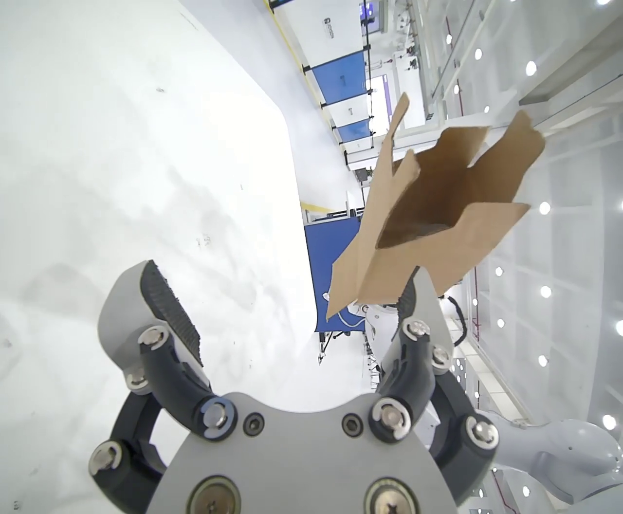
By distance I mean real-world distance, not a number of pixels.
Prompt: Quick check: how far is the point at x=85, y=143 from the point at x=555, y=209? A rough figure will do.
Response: 7.0 m

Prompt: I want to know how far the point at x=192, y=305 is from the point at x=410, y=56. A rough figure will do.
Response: 8.0 m

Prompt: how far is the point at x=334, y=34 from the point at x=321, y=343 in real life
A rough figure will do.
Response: 4.3 m

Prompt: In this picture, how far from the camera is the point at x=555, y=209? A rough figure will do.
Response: 4.5 m

